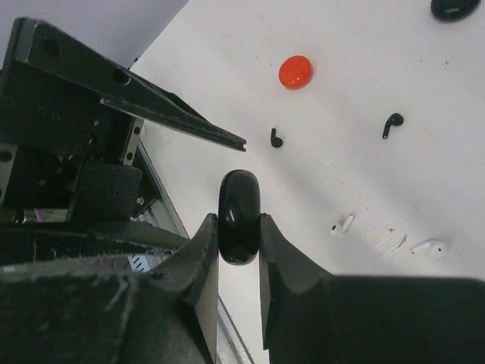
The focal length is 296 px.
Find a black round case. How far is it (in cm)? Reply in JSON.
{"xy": [239, 212], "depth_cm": 13.1}
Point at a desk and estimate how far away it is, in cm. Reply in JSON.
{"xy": [356, 68], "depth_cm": 39.7}
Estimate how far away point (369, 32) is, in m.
0.400
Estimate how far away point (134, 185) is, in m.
0.223
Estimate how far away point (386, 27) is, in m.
0.390
